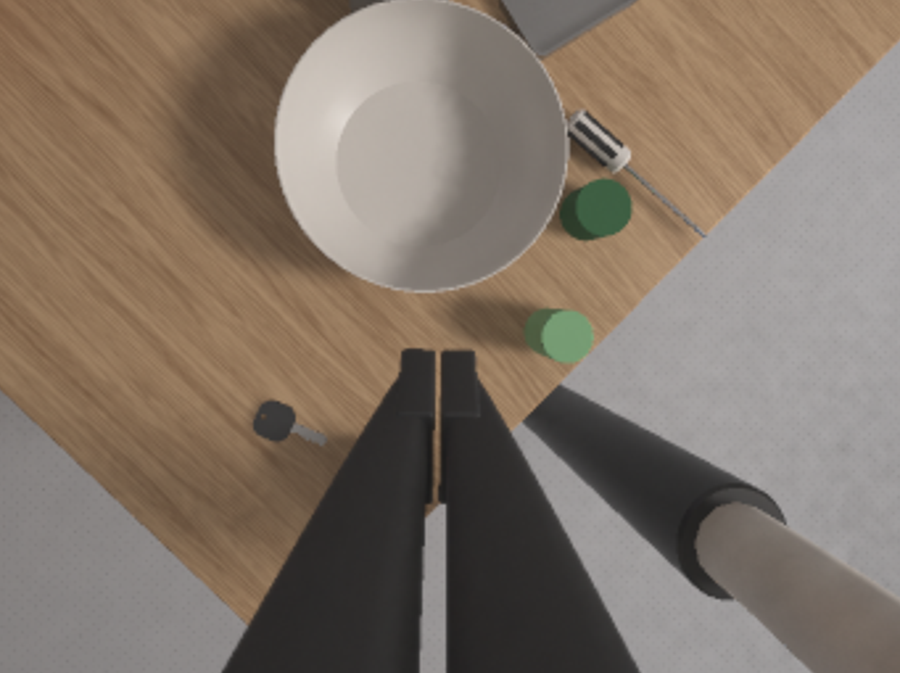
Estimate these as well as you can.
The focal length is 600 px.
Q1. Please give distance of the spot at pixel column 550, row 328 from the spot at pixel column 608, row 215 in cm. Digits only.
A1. 9.2

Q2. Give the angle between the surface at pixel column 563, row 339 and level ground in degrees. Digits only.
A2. 0

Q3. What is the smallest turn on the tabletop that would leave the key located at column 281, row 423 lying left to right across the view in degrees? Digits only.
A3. 23

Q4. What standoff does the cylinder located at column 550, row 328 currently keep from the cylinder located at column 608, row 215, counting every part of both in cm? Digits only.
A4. 5.7

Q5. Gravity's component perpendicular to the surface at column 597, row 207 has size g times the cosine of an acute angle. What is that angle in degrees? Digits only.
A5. 0

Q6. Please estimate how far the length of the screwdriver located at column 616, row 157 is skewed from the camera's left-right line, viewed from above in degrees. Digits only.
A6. 40

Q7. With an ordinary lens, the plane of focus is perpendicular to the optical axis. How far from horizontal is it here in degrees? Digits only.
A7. 8

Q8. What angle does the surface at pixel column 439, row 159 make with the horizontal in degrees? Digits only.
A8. 0

